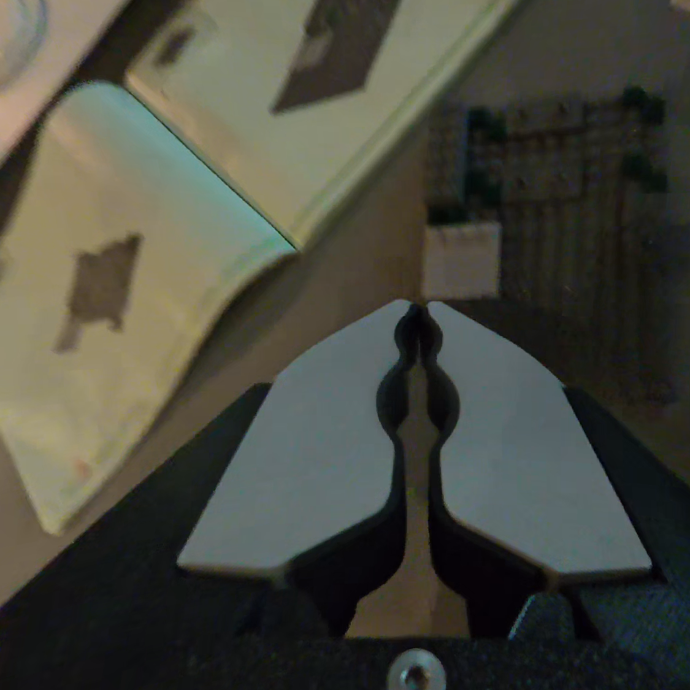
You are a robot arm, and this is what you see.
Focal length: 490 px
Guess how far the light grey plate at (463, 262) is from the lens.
8.0 inches
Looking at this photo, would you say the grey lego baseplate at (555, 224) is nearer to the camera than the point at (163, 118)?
yes
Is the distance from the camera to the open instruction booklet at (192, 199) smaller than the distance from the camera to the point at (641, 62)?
no
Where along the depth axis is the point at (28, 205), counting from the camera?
13.1 inches
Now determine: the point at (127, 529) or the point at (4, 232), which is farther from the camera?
the point at (4, 232)
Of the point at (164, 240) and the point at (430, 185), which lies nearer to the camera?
the point at (430, 185)
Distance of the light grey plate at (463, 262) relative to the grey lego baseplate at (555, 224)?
1.6 inches
